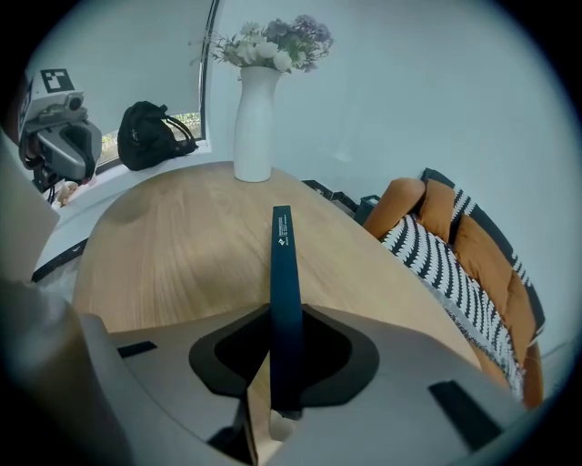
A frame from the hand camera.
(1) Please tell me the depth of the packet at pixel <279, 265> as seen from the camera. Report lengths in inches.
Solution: approx. 4.3 inches
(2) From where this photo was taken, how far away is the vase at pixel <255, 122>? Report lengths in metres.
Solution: approx. 0.214 metres
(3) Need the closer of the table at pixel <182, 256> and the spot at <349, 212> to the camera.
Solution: the table at pixel <182, 256>
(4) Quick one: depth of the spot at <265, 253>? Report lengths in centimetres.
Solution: approx. 17.1 centimetres
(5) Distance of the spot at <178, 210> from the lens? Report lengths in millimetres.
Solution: approx. 199 millimetres
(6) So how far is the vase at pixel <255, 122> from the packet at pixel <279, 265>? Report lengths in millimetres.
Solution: approx. 270 millimetres
